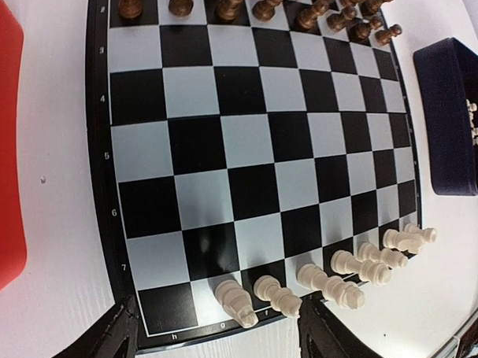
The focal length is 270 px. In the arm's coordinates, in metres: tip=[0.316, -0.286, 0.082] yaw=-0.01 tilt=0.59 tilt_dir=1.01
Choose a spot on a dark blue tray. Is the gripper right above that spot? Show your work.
Dark blue tray: at (452, 150)
Where the gripper would land: (184, 270)
Offset right in the picture ≈ 0.278 m
Offset up in the picture ≈ 0.087 m
Picture right, in the arm's axes = (cos(yaw), sin(yaw)) = (cos(-0.01), sin(-0.01)) = (1.000, -0.010)
Picture up, in the arm's axes = (-sin(yaw), cos(yaw)) = (0.010, 1.000)
Move = offset right × picture right + offset up × picture up = 0.278 × (1.000, -0.010) + 0.087 × (0.010, 1.000) = (0.279, 0.084) m
New position = tip + move = (0.316, -0.286) + (0.279, 0.084) = (0.595, -0.202) m
Length of the move = √(0.279² + 0.084²) = 0.291 m
Lined up (within 0.02 m)? 0.291 ≥ 0.02, so no
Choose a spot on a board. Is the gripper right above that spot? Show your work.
Board: at (253, 153)
Where the gripper would land: (184, 270)
Offset right in the picture ≈ 0.041 m
Offset up in the picture ≈ 0.070 m
Picture right, in the arm's axes = (cos(yaw), sin(yaw)) = (cos(-0.01), sin(-0.01)) = (1.000, -0.010)
Picture up, in the arm's axes = (-sin(yaw), cos(yaw)) = (0.010, 1.000)
Move = offset right × picture right + offset up × picture up = 0.041 × (1.000, -0.010) + 0.070 × (0.010, 1.000) = (0.042, 0.070) m
New position = tip + move = (0.316, -0.286) + (0.042, 0.070) = (0.358, -0.216) m
Length of the move = √(0.042² + 0.070²) = 0.082 m
Lined up (within 0.02 m)? 0.082 ≥ 0.02, so no
